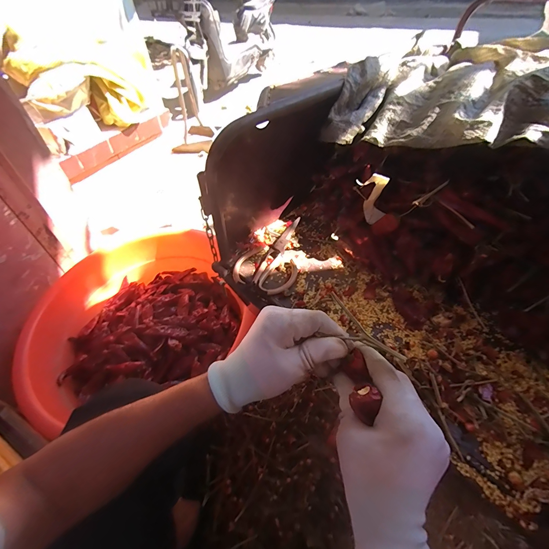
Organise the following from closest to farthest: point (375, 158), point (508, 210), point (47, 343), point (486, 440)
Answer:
point (486, 440) < point (508, 210) < point (375, 158) < point (47, 343)

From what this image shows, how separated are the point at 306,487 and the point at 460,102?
0.749 m

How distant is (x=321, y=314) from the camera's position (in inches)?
10.35

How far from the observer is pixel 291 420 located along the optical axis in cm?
69.9

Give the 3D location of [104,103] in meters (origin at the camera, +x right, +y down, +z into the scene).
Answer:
(-0.695, -0.697, 1.192)

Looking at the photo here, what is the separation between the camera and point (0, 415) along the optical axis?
1.912ft

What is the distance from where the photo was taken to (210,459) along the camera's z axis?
670 millimetres

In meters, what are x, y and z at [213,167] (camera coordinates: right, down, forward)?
(-0.086, -0.151, 0.411)

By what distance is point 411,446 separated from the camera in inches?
8.20

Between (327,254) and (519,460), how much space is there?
14.38 inches

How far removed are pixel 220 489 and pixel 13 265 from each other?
2.457 feet

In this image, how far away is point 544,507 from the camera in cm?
28.0

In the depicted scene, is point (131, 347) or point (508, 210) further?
point (131, 347)

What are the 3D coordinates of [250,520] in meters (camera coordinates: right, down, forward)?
(-0.049, 0.502, 0.594)

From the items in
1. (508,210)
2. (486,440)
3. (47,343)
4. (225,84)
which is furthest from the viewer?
(225,84)

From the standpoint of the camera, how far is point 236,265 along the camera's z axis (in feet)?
1.680

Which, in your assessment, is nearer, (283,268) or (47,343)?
(283,268)

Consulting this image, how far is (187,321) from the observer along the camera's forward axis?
783 mm

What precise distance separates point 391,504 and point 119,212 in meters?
1.439

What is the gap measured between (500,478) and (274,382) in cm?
26.6

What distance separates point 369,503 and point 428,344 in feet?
0.840

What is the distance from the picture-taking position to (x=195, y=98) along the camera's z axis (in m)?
1.774

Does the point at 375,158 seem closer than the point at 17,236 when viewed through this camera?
Yes
